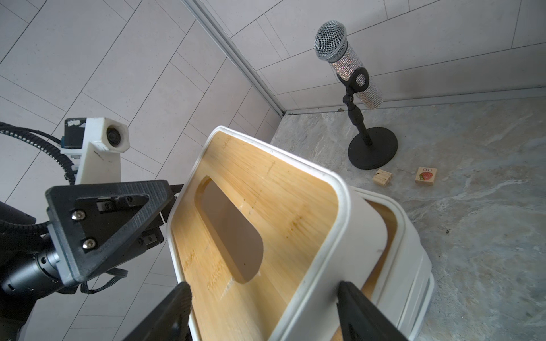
[request] Find the real distance, not the image one, between pixel (x=117, y=131) and pixel (x=373, y=60). [centimetres]
[reply] 54.3 cm
[request] Is it pixel (x=79, y=120) or pixel (x=238, y=39) that's closer to the camera?
[reply] Pixel (x=79, y=120)
[request] From the camera's point of view, is pixel (x=312, y=187) or pixel (x=117, y=131) farther away?
[reply] Pixel (x=117, y=131)
[request] Depth estimate for pixel (x=208, y=274), please. [centimetres]
[reply] 14.4 cm
[request] From where the camera stands, is pixel (x=328, y=181) or pixel (x=373, y=60) closer?
[reply] Pixel (x=328, y=181)
[request] What distance is there between pixel (x=328, y=181) and pixel (x=208, y=274)? [centimetres]
[reply] 10.9 cm
